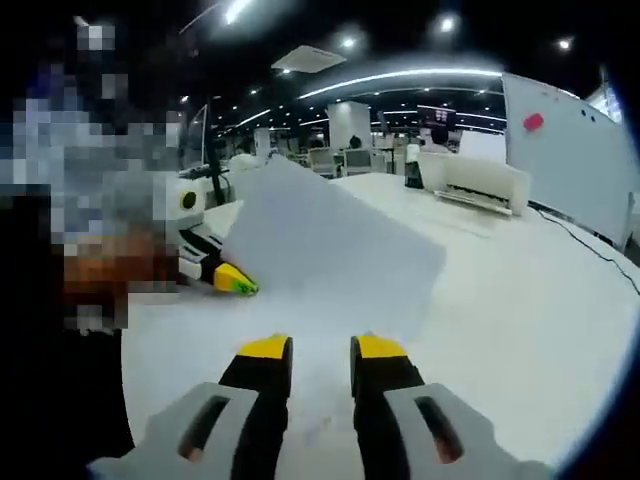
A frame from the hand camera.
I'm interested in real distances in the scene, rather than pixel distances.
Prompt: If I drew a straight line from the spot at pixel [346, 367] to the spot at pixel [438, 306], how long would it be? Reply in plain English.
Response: Straight line: 121 mm.

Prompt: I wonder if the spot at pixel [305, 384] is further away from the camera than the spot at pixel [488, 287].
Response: no

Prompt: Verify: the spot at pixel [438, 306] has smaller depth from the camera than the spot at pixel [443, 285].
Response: yes

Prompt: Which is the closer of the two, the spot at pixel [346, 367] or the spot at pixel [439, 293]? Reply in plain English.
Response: Looks like the spot at pixel [346, 367].

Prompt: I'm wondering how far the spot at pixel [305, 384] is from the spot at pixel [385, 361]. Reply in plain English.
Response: Estimated: 80 mm.

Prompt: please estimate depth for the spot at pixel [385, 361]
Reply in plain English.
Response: Maybe 83 mm.

